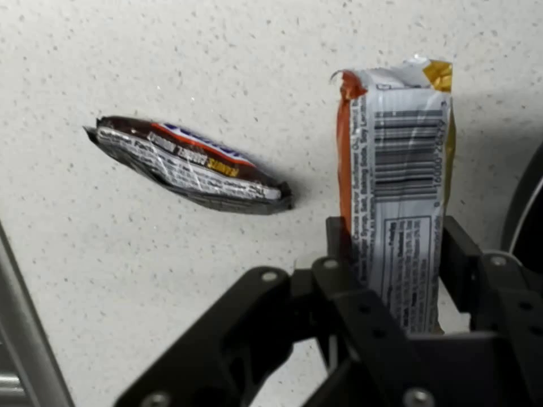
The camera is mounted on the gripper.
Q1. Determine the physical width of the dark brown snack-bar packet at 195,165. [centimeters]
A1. 3.7 centimeters

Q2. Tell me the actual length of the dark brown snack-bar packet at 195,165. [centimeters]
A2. 12.1 centimeters

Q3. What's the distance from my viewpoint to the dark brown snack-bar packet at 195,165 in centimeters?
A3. 24.4 centimeters

